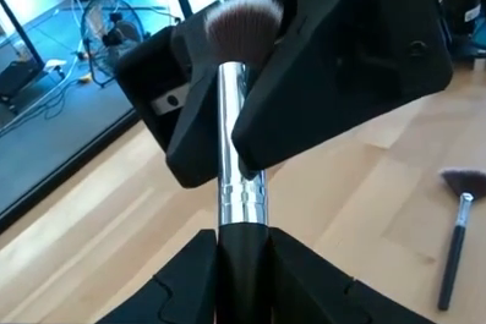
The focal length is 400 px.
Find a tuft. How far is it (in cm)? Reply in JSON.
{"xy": [244, 20], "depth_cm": 11.3}
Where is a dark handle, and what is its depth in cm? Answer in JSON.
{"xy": [457, 242], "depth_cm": 33.6}
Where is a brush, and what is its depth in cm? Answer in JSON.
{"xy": [473, 184], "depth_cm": 37.9}
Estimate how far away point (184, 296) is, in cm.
6.7
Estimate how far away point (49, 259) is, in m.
0.487
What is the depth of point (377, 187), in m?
0.414
